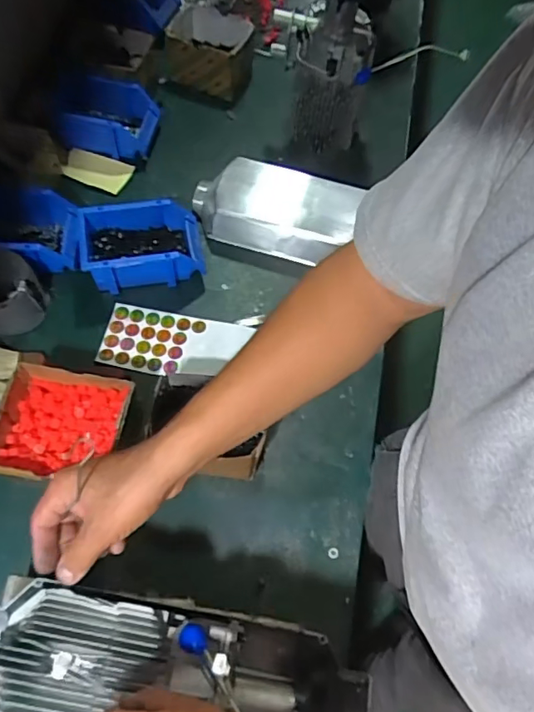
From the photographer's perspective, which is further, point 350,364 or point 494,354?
point 350,364

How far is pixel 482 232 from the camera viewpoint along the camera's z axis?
26.3cm

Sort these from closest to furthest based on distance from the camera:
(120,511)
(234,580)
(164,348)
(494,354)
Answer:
(494,354) < (120,511) < (234,580) < (164,348)

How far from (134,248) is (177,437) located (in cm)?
52.8

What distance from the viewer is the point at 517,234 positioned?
0.248m

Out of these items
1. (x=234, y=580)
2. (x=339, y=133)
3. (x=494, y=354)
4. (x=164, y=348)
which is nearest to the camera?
(x=494, y=354)

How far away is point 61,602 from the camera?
48.7cm

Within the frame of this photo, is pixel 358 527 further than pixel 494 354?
Yes

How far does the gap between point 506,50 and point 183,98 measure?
95.7 cm

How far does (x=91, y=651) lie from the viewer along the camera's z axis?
0.467 meters

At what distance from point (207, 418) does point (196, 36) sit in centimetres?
102.2

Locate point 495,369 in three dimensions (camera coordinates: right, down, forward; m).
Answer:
(0.112, 0.007, 0.261)

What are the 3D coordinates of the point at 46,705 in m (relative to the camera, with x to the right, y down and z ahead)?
(-0.184, 0.293, 0.444)

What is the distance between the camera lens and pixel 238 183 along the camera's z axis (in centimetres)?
89.2

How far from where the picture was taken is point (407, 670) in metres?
0.783

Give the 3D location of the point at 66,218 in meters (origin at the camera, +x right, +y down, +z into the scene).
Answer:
(-0.331, -0.227, 0.875)

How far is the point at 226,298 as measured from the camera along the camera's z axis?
2.825ft

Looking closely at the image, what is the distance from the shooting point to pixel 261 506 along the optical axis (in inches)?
27.69

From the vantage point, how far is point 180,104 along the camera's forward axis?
3.501ft

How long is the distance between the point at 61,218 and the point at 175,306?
246 mm

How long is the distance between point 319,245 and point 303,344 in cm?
47.3

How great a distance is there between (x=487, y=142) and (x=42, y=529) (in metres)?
0.432

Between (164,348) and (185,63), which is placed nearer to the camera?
(164,348)
